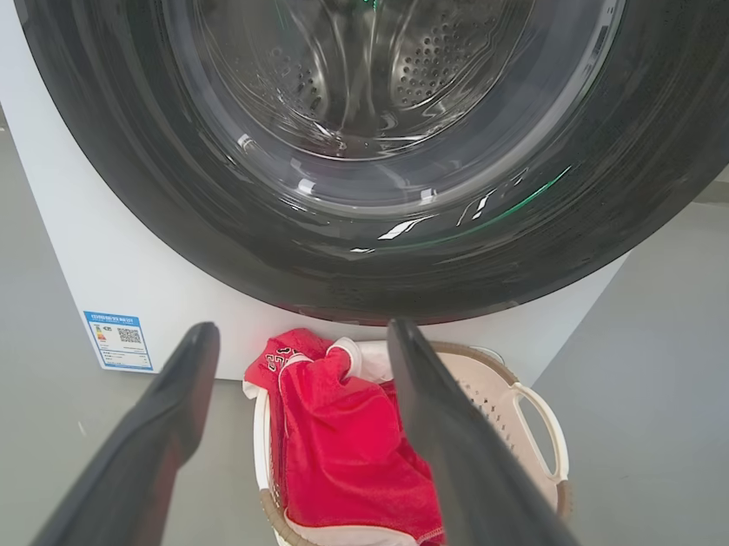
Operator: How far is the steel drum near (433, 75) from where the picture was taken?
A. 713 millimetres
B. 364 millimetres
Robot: B
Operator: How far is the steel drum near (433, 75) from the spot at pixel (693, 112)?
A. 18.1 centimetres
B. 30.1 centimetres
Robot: A
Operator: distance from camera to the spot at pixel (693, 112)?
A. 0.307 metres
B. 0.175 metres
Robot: A
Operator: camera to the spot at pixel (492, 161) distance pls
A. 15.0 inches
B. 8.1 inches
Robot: A
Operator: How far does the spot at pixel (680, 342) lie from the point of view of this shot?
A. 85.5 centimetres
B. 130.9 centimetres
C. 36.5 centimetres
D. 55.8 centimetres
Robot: A
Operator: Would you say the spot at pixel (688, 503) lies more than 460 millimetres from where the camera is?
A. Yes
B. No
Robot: A
